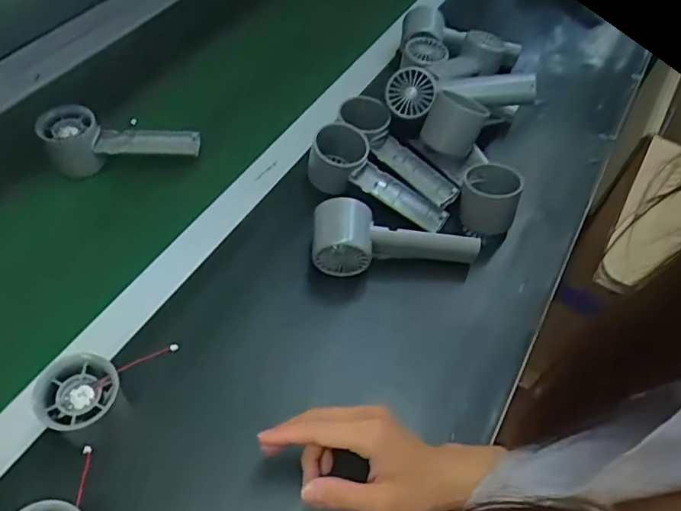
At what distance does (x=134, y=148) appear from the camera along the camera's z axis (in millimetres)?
599

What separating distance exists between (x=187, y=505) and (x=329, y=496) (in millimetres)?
130

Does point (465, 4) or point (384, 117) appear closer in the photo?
point (384, 117)

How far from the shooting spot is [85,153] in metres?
0.580

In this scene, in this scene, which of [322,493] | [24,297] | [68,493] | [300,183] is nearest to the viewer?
[322,493]

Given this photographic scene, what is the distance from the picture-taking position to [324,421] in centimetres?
36.7

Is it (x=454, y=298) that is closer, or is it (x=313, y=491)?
(x=313, y=491)

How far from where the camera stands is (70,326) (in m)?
0.686

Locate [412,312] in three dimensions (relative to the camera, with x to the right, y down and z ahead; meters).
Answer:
(0.065, 0.052, 0.503)

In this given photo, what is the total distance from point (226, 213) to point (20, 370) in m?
0.346

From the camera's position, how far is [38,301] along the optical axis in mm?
665

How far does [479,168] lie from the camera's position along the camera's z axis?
21.63 inches

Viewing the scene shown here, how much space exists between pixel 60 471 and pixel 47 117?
35.9 cm

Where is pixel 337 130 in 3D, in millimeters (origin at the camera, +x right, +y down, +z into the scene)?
(-3, -127, 562)

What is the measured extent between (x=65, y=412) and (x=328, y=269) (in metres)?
0.244

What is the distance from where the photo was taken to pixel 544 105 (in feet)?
2.070

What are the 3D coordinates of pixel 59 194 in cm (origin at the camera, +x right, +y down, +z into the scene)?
(-30.9, -6.8, 60.8)

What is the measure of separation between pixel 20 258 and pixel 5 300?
58 mm

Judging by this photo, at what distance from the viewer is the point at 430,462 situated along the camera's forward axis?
366 mm

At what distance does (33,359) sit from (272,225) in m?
0.378

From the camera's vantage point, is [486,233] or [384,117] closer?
[486,233]

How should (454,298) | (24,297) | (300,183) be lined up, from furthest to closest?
1. (24,297)
2. (300,183)
3. (454,298)

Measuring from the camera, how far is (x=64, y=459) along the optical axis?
41.1cm
